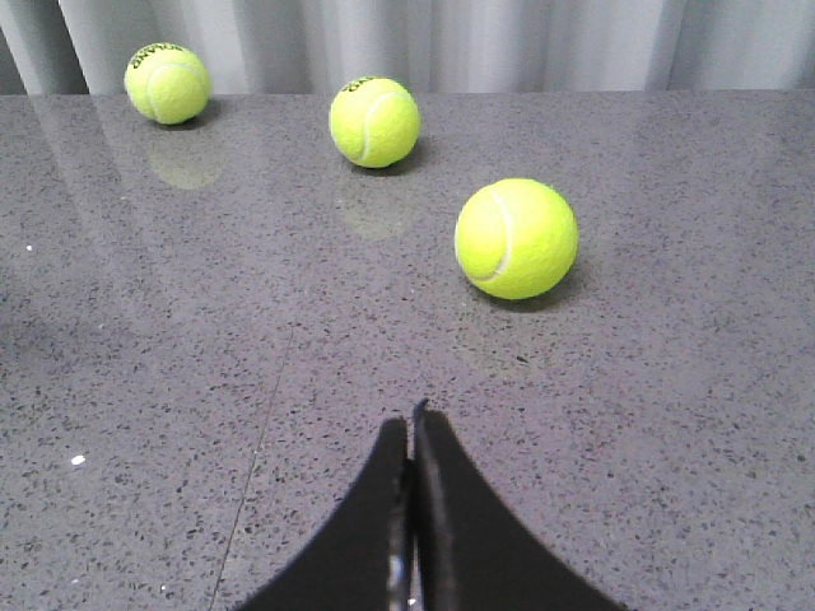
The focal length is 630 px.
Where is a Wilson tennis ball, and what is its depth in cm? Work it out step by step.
Location: (168, 85)
Endpoints: (139, 111), (195, 55)
Size in the image = √((195 − 139)² + (111 − 55)²) = 79 px
Physical size ≈ 6.7 cm
Distance from the camera = focal length × physical size / size in the image = 630 × 6.7 / 79 = 53.4 cm
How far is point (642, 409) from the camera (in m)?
0.296
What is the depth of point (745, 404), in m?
0.297
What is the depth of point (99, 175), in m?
0.490
